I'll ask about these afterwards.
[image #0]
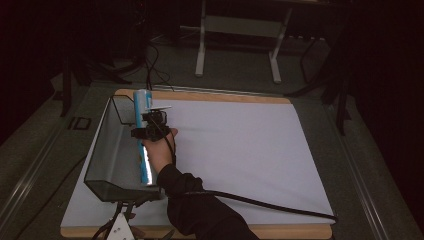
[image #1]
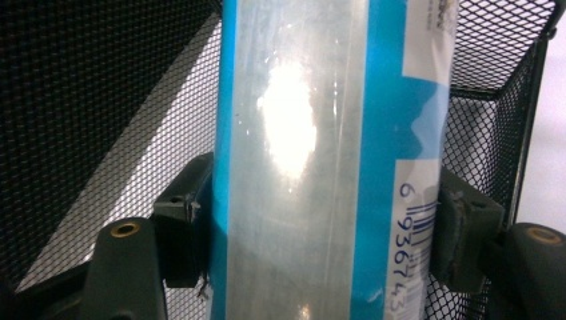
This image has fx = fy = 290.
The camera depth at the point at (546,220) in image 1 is 14 cm.
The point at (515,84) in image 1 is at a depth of 14 cm.
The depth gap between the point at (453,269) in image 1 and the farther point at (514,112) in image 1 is 6 cm.
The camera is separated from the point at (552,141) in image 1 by 15 cm.
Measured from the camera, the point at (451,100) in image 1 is 18 cm away.
